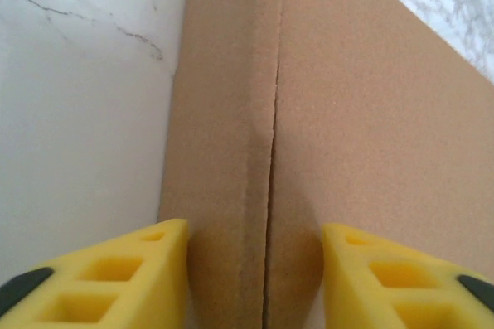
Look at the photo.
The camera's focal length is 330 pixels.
The side of the gripper that the cardboard seen at column 323, row 108 is on is the right.
The gripper's remaining advance to be level with the cardboard seen at column 323, row 108 is 2.3 cm.
